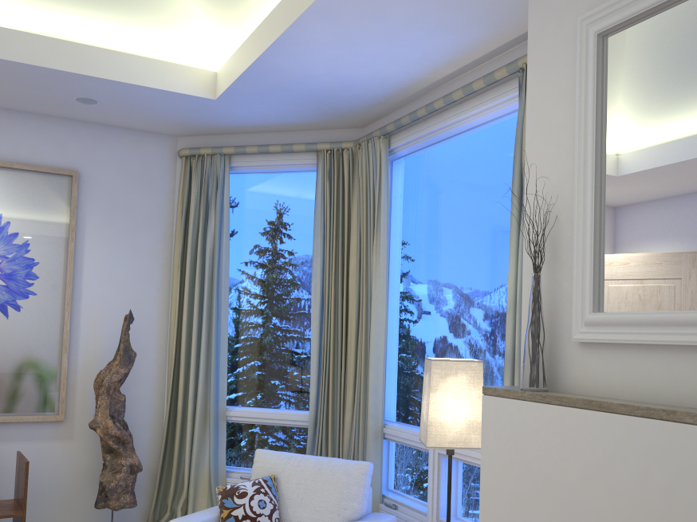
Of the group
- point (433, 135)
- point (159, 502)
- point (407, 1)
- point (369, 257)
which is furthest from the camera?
point (159, 502)

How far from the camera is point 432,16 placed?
273 centimetres

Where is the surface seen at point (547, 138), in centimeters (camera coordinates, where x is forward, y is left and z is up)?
(218, -61, 38)

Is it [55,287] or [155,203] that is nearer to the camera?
[55,287]

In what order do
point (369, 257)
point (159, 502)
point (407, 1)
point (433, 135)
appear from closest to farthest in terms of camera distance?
point (407, 1) → point (433, 135) → point (369, 257) → point (159, 502)

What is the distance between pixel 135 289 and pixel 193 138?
3.32 feet

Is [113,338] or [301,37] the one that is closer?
[301,37]

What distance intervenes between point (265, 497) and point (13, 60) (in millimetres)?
2336

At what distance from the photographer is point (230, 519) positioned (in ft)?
10.2

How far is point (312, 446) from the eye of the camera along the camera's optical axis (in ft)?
13.2

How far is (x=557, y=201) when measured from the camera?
6.94 feet

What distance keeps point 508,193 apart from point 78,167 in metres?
2.60

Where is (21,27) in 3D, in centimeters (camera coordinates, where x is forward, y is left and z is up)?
(352, 158, 113)

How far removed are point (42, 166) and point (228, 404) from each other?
69.3 inches

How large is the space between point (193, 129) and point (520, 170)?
2.31m

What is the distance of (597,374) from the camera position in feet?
6.27

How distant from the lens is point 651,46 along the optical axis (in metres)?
1.84

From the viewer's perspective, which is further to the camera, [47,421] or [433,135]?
[47,421]

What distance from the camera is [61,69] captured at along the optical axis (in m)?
3.46

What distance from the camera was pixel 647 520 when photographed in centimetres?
161

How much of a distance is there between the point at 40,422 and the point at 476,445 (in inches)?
107

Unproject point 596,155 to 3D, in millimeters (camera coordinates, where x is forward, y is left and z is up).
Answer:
(1959, -686, 293)

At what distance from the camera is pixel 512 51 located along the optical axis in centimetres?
300
